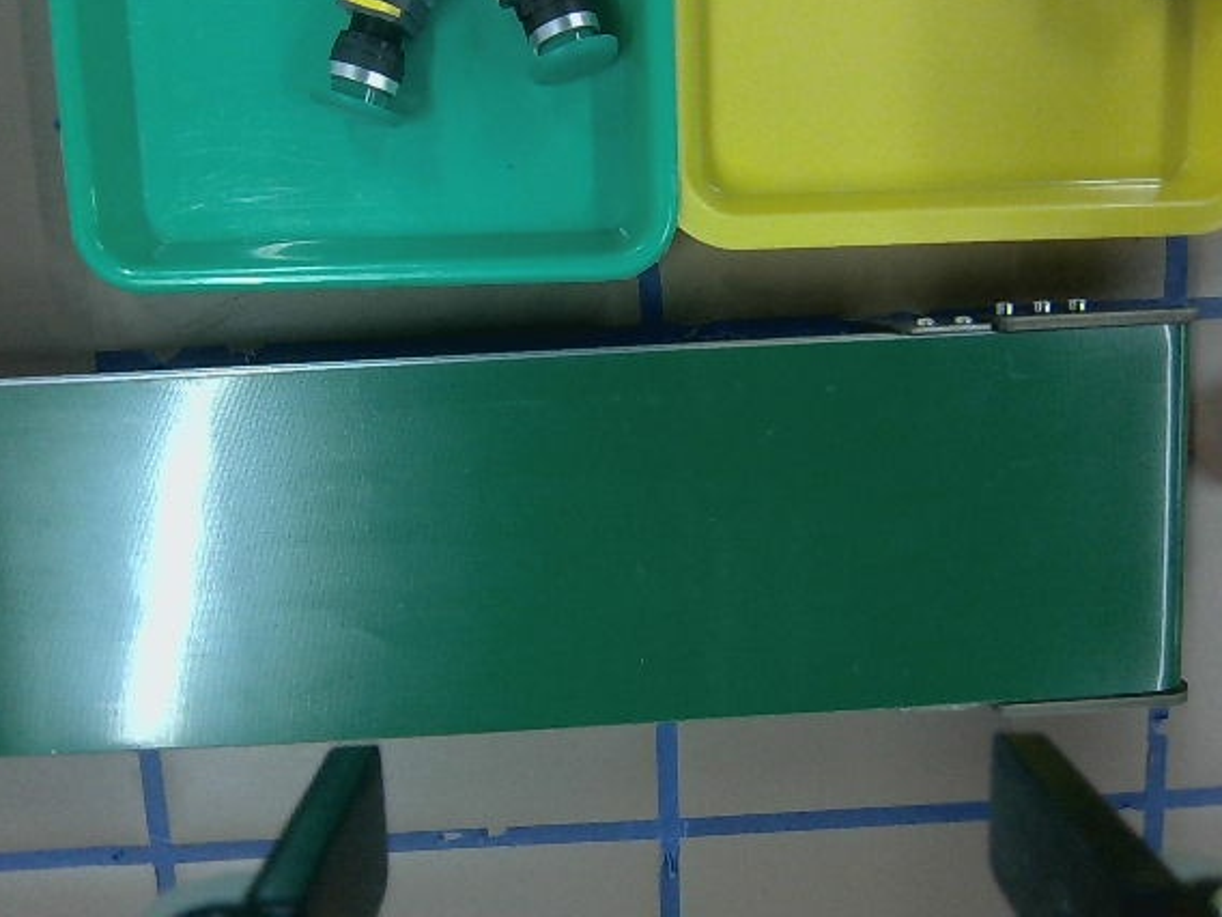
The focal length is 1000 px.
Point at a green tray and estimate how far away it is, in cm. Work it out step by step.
Location: (222, 173)
Edge pixels: (59, 88), (672, 73)
Span in the image = √((672 - 59)² + (88 - 73)²) = 613 px
Physical span ≈ 25.0 cm
Distance = focal length · physical span / span in the image = 1000 · 25.0 / 613 = 40.8 cm
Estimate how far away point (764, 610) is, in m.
0.40
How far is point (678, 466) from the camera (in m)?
0.39
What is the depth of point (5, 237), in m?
0.43
